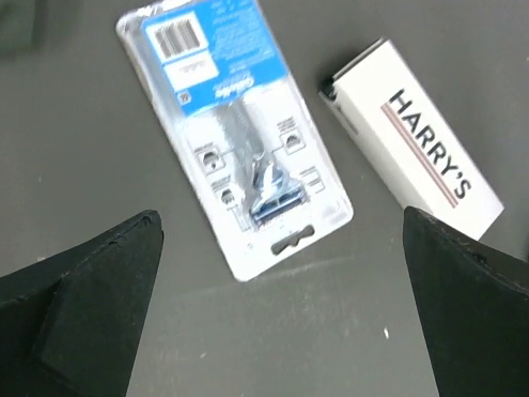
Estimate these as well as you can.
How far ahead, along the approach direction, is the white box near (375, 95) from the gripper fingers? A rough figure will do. 0.15 m
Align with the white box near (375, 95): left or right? right
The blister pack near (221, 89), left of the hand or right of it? left
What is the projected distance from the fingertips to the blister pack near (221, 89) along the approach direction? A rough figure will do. 0.14 m
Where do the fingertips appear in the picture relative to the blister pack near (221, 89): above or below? below
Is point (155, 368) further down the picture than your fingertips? yes
